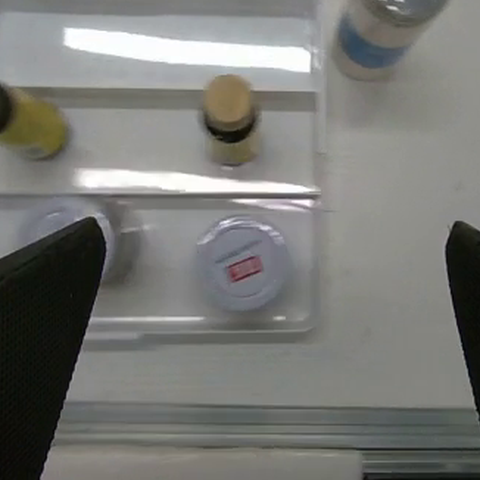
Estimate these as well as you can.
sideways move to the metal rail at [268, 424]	0.7 inches to the left
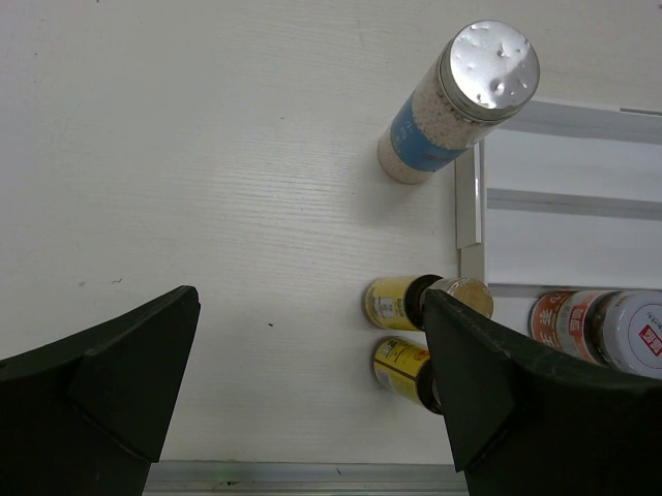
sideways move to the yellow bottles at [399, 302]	2.2 inches to the right
